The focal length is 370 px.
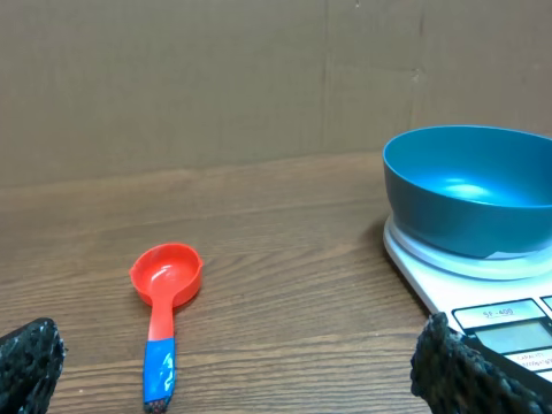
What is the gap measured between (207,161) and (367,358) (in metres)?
0.42

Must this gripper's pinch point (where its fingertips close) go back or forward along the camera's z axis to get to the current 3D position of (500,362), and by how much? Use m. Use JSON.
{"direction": "back", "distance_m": 0.020}

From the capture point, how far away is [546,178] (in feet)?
1.21

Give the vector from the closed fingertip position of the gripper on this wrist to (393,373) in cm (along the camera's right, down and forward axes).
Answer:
(9.3, 8.6, 18.0)

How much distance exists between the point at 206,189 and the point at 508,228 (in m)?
0.38

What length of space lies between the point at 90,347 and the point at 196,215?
0.703ft

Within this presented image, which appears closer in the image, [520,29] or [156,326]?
[156,326]

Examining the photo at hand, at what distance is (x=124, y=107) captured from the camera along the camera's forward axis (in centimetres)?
54.9

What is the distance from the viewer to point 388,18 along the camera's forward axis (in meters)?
0.55

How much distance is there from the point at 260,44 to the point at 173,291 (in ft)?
1.25

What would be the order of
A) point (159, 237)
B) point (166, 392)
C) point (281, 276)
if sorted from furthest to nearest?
point (159, 237) → point (281, 276) → point (166, 392)

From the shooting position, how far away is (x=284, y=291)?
35.0cm

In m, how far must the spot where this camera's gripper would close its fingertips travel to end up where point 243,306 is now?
0.25

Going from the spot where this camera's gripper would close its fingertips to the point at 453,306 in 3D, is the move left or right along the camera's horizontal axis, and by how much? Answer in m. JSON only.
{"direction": "right", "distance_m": 0.146}

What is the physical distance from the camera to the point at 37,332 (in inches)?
3.19

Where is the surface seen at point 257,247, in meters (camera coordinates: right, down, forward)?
(-0.022, 0.045, 0.411)

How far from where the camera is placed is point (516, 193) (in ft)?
1.27

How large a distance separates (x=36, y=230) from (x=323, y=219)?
37.0 cm

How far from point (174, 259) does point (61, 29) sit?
1.231ft

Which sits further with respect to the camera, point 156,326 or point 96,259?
point 96,259

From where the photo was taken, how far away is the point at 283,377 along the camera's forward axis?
0.895ft

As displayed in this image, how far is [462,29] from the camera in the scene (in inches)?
22.72

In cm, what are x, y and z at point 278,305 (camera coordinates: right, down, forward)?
(0.2, 8.8, 33.6)

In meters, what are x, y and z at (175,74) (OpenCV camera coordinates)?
(-0.149, -0.195, 0.539)

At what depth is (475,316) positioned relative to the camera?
292mm

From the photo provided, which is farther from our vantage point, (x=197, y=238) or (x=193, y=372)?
(x=197, y=238)

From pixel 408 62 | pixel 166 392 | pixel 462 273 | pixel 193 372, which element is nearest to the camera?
pixel 166 392
